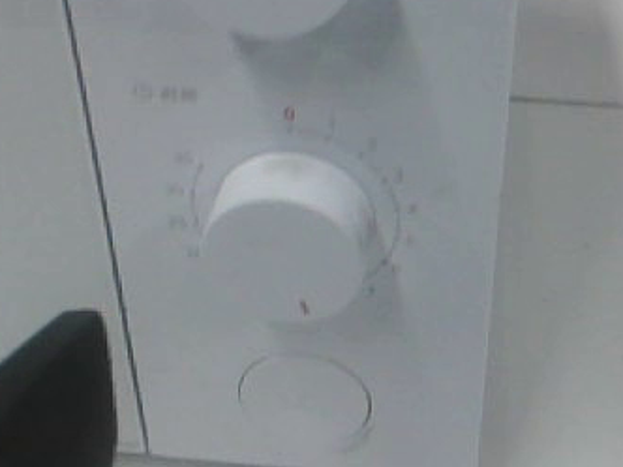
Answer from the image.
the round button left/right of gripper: Left.
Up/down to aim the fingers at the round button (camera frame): Down.
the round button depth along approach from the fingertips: 102 millimetres.
